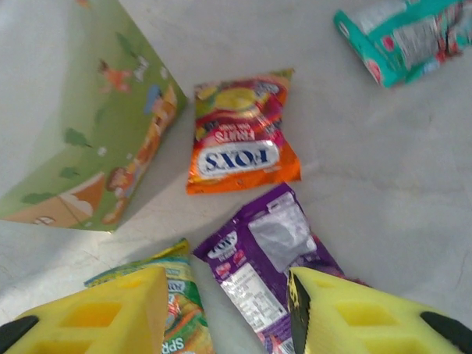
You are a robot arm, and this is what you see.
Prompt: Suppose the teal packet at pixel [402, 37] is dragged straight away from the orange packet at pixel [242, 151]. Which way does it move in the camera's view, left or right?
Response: Right.

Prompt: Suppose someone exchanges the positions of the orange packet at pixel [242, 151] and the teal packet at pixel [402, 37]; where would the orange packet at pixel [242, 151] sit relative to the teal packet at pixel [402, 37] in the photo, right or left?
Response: Right.

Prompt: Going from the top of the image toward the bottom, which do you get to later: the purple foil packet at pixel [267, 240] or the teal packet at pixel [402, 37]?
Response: The purple foil packet.

